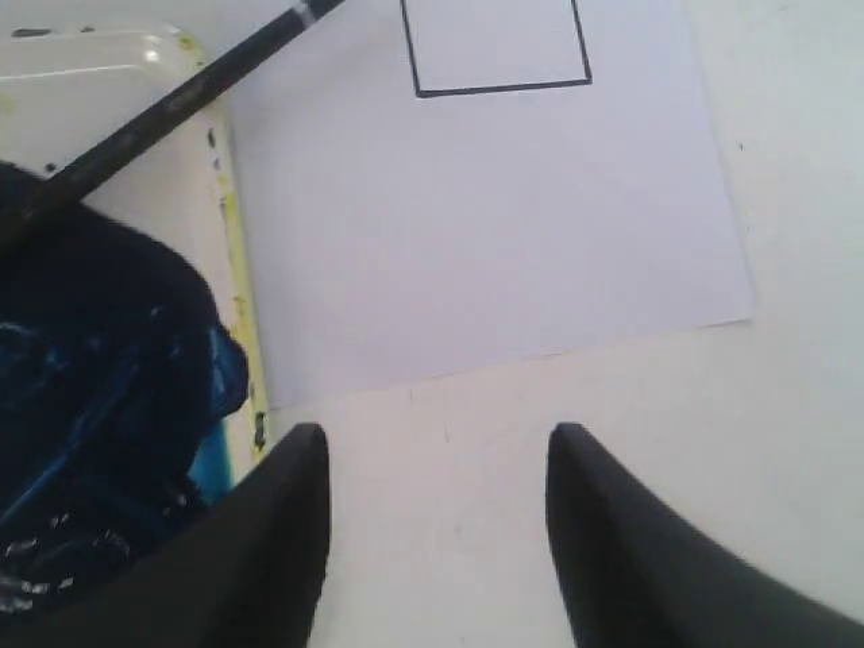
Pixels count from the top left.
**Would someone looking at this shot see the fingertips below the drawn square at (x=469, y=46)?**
Yes.

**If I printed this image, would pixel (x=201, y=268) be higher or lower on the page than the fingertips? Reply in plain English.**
Pixel (x=201, y=268) is higher in the image.

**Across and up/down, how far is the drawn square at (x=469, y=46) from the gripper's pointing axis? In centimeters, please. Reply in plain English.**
The sideways and vertical offset from the gripper's axis to the drawn square at (x=469, y=46) is 1.6 centimeters right and 7.1 centimeters up.

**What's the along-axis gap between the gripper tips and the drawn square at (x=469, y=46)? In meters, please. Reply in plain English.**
Ignoring sideways offset, the drawn square at (x=469, y=46) is ahead of the fingertips along the tool axis by 0.223 meters.

